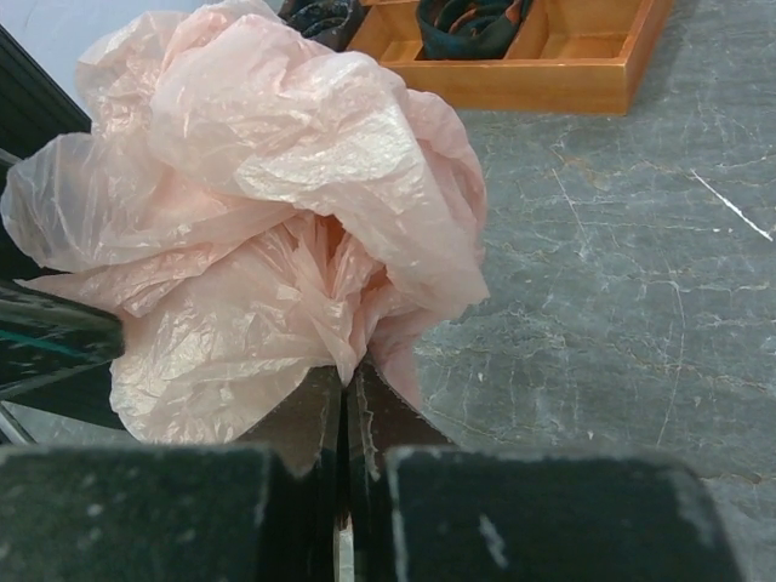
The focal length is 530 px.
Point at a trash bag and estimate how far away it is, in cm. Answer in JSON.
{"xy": [256, 215], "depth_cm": 11.7}
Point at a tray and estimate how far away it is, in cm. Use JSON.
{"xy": [570, 69], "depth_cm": 37.4}
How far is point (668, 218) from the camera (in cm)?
33.6
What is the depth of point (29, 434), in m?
0.50
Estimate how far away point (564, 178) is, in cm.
38.4
